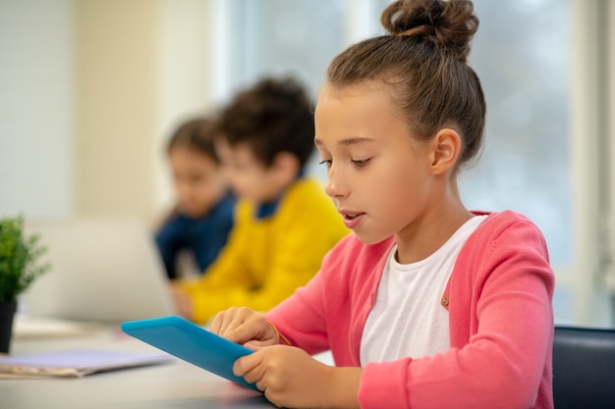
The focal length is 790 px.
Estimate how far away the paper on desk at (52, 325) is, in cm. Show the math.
Edges: (14, 321), (98, 331)
Real size ~ 18.0 cm
Apparent size = sqrt((98 - 14)**2 + (331 - 321)**2) = 85 px
Depth = focal length * real size / apparent size = 790 * 18.0 / 85 = 167.3 cm
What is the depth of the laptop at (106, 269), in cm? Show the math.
Edges: (20, 297), (170, 297)
Real size ~ 36.1 cm
Apparent size = 170 - 20 = 150 px
Depth = focal length * real size / apparent size = 790 * 36.1 / 150 = 190.1 cm
